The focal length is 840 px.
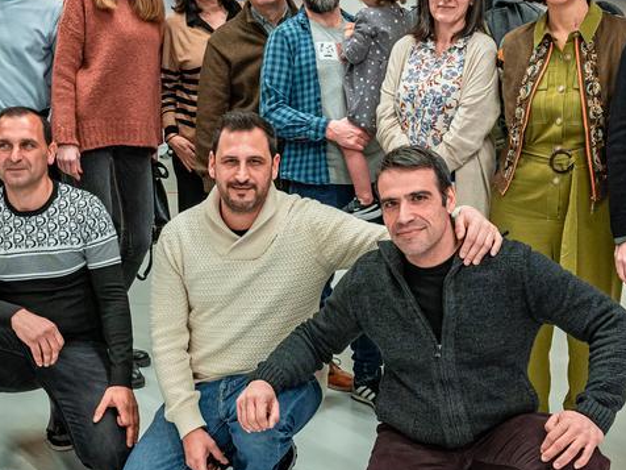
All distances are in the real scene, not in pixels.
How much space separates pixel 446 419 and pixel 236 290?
67 centimetres

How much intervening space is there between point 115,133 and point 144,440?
115 centimetres

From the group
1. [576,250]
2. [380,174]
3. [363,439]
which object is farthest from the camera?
[363,439]

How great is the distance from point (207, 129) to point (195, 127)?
0.58 feet

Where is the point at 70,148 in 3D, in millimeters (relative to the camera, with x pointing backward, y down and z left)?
(-2919, -304, 839)

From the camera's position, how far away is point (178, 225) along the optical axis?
230 centimetres

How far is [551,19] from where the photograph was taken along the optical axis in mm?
2300

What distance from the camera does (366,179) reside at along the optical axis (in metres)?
2.78

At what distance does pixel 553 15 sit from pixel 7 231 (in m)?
1.66

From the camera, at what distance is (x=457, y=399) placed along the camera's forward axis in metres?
1.91

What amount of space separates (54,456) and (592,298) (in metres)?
1.74

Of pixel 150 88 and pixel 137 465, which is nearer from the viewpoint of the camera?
pixel 137 465

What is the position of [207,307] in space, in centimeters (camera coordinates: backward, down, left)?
(-229, 19, 28)

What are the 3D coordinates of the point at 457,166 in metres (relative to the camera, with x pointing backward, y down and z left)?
(-2.45, -0.20, -0.42)

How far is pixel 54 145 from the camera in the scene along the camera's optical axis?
295cm

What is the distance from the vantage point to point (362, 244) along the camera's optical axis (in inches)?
88.0

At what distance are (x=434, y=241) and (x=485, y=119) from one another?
2.22 ft

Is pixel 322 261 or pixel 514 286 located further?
pixel 322 261

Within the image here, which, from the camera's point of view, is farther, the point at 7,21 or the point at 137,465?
the point at 7,21

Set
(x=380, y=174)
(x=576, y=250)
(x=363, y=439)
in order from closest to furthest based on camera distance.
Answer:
(x=380, y=174) < (x=576, y=250) < (x=363, y=439)

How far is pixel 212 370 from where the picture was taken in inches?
90.6

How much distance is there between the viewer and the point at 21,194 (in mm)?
2422

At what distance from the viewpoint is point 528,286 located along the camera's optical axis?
1866mm
